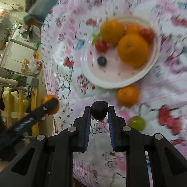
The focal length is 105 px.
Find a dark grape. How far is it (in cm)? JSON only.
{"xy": [99, 110], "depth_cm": 11.6}
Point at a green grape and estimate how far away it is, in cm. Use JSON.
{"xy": [137, 123], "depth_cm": 16.4}
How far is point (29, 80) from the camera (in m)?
1.624
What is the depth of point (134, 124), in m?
0.166
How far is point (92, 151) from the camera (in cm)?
20.2
